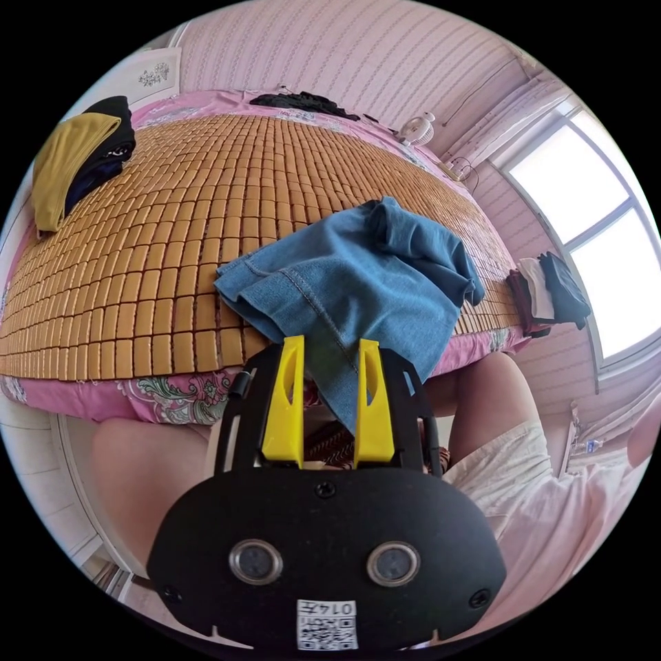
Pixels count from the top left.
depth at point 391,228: 286mm
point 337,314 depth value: 247mm
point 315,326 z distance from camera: 239mm
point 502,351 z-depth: 618mm
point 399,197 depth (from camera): 569mm
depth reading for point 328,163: 468mm
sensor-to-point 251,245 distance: 278mm
